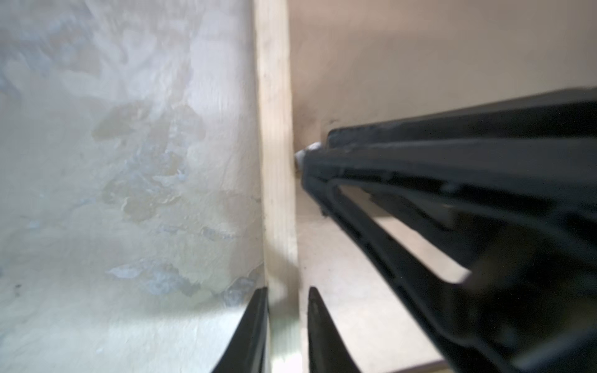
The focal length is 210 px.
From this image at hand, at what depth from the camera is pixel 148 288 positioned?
10.5 centimetres

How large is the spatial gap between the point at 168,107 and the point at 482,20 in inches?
7.20

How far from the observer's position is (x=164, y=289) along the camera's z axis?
0.106 metres

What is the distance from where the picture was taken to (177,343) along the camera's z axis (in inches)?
4.27

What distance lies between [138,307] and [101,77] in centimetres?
10.5

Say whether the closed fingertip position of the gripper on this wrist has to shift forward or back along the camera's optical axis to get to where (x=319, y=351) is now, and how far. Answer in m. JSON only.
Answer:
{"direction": "back", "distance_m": 0.032}

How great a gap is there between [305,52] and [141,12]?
3.12 inches

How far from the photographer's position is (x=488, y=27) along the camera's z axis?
12.4 cm

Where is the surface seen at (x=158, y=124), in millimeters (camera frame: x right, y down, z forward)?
(-62, -25, 101)

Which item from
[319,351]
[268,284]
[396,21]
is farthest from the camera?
[396,21]

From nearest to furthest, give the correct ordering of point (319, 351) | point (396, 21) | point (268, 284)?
point (319, 351) < point (268, 284) < point (396, 21)

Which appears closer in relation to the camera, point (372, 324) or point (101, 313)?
point (101, 313)

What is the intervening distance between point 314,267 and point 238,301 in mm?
45

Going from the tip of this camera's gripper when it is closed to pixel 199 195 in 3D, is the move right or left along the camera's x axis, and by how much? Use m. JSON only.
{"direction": "left", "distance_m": 0.044}

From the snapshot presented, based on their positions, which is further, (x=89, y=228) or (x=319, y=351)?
(x=89, y=228)

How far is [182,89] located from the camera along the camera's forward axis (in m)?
0.102

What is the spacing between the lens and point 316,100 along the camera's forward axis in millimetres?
112

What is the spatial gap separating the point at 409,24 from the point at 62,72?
0.175 meters

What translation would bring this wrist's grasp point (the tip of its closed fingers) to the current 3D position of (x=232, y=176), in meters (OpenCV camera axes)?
(-0.028, -0.053, 0.014)

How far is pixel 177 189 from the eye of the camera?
0.104m

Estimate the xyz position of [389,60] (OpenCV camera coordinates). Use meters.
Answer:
(0.057, -0.063, 0.117)

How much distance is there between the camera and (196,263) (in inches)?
4.24

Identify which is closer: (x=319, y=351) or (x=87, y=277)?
(x=319, y=351)

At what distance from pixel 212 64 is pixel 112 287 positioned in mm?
113

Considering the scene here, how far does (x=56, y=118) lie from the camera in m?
0.094

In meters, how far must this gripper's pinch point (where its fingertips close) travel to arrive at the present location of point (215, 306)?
0.042

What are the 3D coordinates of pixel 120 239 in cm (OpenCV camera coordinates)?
(-8.1, 2.7, 10.1)
